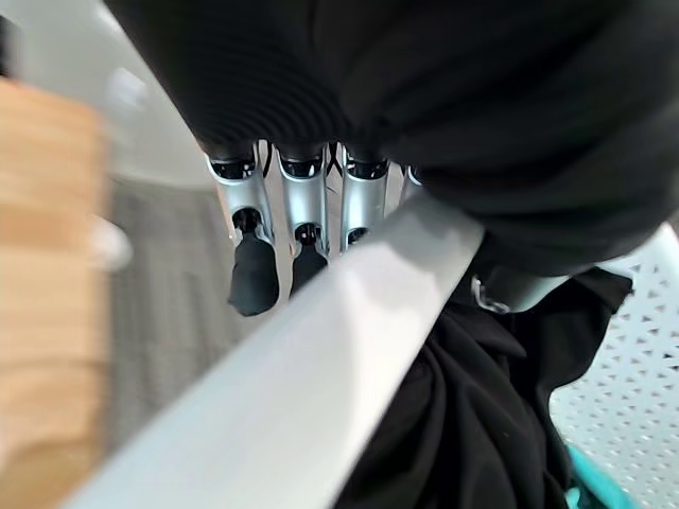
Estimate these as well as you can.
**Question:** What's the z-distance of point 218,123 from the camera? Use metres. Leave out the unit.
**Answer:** 0.080

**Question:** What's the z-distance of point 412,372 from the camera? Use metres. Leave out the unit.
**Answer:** 0.096

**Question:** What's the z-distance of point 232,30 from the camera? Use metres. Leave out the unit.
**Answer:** 0.058

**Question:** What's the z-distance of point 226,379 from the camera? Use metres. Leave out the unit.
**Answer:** 0.064

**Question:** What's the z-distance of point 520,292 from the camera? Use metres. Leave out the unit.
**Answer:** 0.088

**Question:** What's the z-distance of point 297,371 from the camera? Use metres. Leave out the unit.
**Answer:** 0.064

